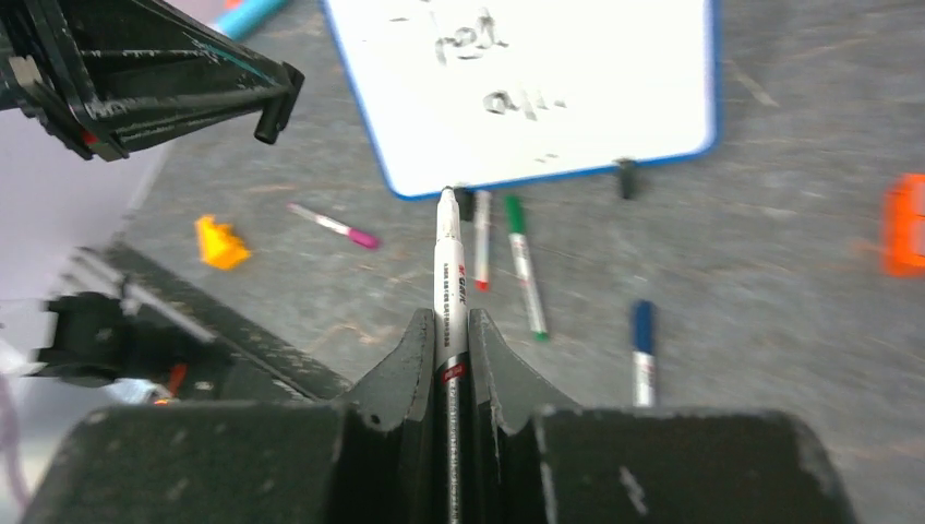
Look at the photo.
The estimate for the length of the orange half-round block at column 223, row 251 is 2.9 in.
